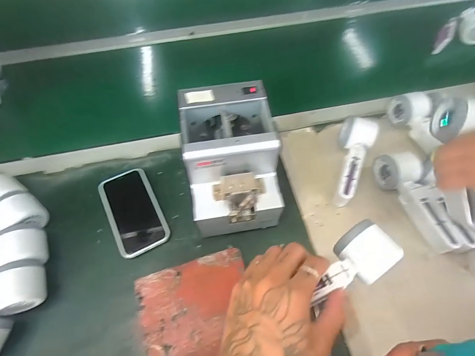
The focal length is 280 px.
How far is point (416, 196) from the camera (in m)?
0.413
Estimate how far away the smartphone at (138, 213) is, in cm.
45.6
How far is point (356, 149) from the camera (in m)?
0.455
